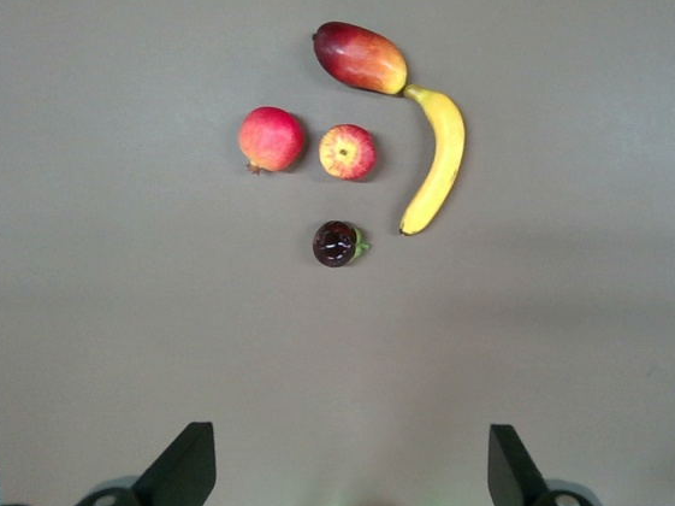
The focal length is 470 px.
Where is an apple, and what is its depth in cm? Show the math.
Position in the image: (345, 149)
Edges: (319, 152), (376, 152)
Size in pixels = 376 − 319 = 57 px
Actual size ≈ 6.9 cm
Depth = focal length × actual size ÷ size in pixels = 470 × 6.9 ÷ 57 = 56.9 cm
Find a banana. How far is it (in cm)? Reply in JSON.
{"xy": [444, 117], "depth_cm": 57.9}
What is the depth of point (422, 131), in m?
0.619
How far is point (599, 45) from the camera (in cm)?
58.1
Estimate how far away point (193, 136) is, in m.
0.638
